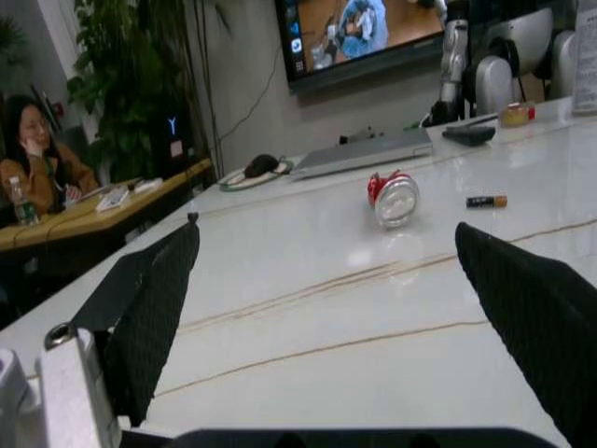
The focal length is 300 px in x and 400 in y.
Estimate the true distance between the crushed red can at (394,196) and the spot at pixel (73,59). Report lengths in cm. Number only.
291
